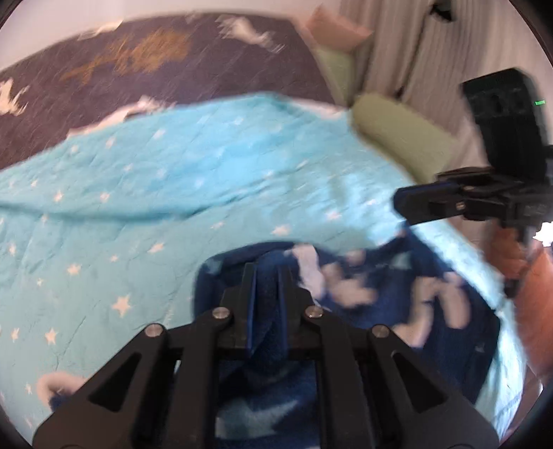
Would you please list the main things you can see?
Black gripper, another black device, patterned fabrics, cushions, curtain, a hand
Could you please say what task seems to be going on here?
A gripper seems to be handling a dark blue patterned cloth on a bed.
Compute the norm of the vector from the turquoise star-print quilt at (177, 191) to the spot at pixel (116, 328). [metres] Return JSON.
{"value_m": 0.283}
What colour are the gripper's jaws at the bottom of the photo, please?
The gripper's jaws are black.
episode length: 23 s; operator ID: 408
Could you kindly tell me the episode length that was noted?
23 s
